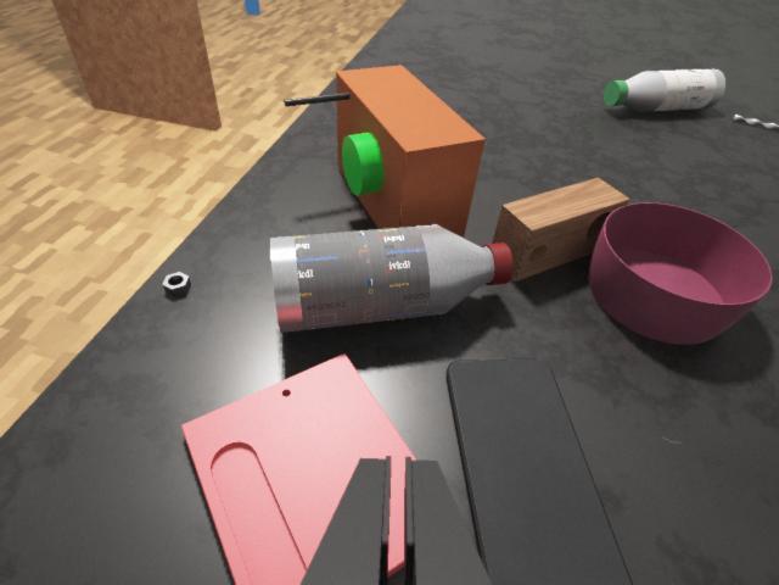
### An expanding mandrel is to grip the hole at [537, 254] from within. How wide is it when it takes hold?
0.02m

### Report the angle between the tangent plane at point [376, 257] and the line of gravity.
65°

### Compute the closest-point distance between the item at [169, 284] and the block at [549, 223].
0.24m

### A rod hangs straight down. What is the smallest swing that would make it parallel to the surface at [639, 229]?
7°

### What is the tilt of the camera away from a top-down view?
45°

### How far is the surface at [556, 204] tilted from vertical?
90°

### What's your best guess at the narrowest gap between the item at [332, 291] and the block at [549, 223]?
0.02m

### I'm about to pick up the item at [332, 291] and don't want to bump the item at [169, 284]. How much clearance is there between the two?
0.07m

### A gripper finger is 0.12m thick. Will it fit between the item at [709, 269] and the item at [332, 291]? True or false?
false

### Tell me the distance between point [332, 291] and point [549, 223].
0.17m

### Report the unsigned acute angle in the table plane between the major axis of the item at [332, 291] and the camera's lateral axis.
12°

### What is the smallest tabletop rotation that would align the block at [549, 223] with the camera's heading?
59°

